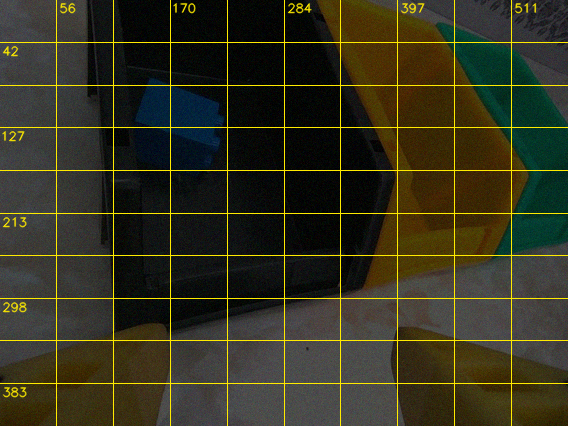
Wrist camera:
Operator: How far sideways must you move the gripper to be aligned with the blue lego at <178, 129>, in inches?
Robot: 2.0 left
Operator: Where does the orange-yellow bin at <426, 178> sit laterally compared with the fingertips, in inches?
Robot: 4.5 right
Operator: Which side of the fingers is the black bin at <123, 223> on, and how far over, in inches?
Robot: 1.9 left
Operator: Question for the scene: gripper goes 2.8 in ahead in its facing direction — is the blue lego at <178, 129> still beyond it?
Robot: yes
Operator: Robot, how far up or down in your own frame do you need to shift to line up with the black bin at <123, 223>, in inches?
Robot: 0.9 up
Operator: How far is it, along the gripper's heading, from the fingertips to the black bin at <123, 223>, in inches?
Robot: 1.1
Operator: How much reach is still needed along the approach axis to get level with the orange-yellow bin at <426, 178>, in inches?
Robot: 7.5
